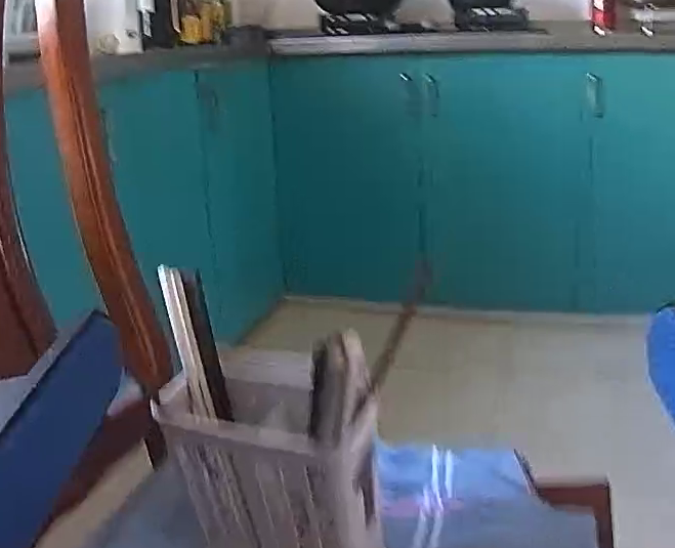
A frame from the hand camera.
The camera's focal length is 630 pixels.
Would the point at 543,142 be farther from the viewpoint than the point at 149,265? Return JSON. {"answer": true}
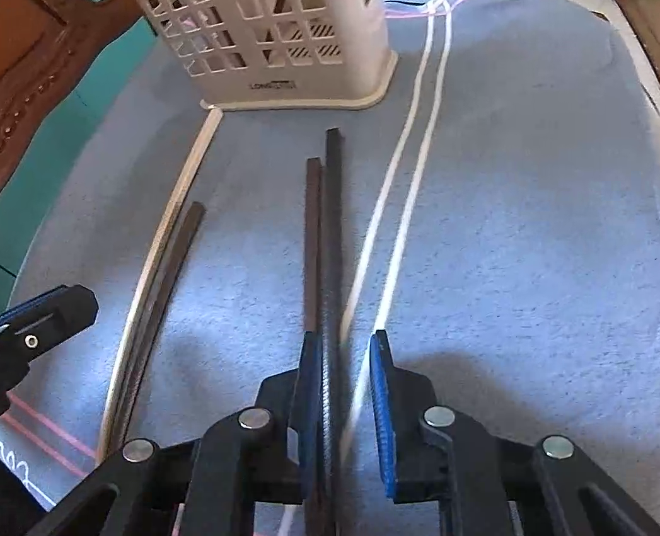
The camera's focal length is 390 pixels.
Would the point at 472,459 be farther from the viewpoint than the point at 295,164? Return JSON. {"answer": false}
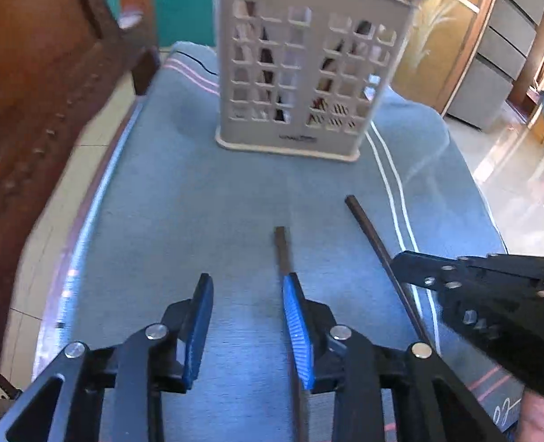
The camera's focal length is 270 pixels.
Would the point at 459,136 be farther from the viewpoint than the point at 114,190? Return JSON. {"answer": true}
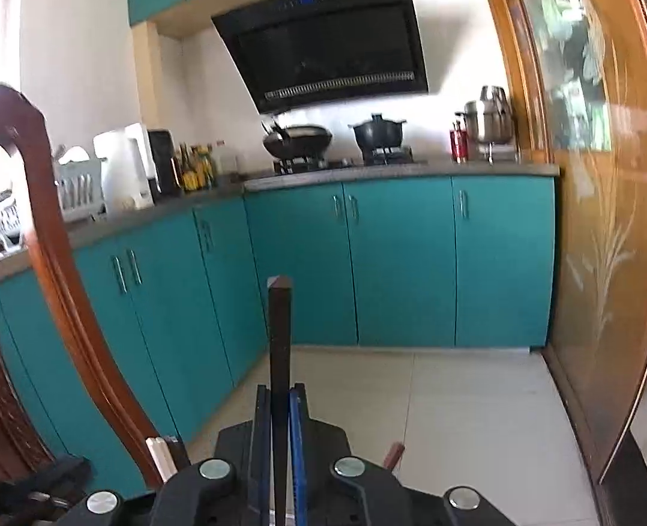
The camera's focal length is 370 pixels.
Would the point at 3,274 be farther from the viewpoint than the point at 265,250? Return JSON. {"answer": false}
